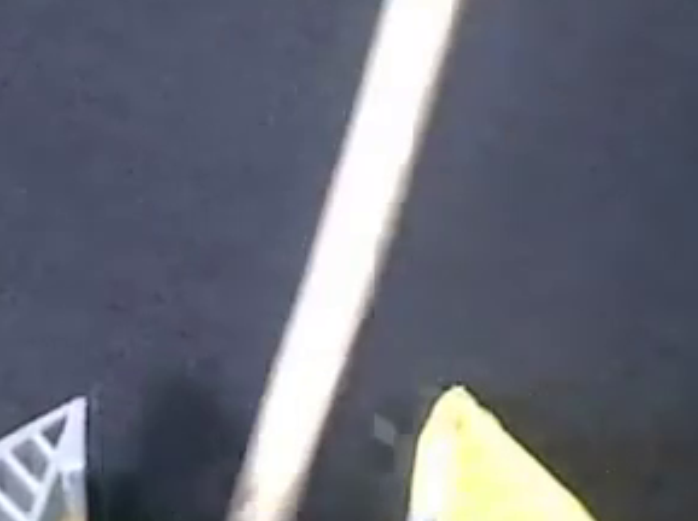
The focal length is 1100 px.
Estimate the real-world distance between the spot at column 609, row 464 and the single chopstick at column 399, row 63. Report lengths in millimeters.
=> 58 mm.
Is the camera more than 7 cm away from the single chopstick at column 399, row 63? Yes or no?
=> Yes.
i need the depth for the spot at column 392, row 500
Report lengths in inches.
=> 6 in.
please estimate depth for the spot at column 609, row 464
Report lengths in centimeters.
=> 15 cm.
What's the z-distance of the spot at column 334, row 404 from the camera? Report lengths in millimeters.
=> 147 mm.
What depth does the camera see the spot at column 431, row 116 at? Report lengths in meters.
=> 0.15 m.
